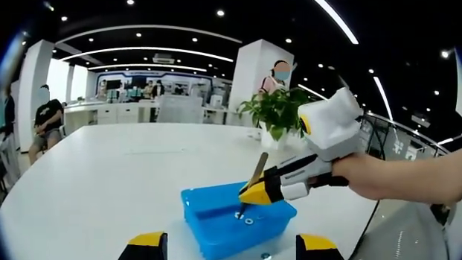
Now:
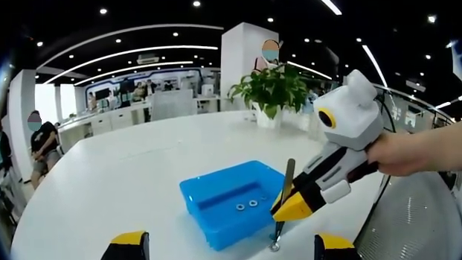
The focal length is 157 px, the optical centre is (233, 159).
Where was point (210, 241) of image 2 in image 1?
[204, 252]
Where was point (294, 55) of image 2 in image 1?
[305, 79]
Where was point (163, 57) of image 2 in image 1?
[178, 60]
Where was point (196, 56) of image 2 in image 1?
[210, 65]
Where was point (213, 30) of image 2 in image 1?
[232, 42]
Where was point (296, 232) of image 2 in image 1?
[286, 254]
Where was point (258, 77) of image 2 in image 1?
[269, 97]
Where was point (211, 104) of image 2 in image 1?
[217, 116]
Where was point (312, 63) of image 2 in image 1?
[322, 89]
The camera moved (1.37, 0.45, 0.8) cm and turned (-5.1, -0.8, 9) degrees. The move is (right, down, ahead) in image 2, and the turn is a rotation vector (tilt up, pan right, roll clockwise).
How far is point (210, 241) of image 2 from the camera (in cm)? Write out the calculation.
Match in image 1: (204, 252)
Lens distortion: too large to triangulate
Estimated depth: about 18.4 cm
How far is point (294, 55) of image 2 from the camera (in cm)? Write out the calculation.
Match in image 1: (305, 79)
Lens distortion: too large to triangulate
Estimated depth: about 354.7 cm
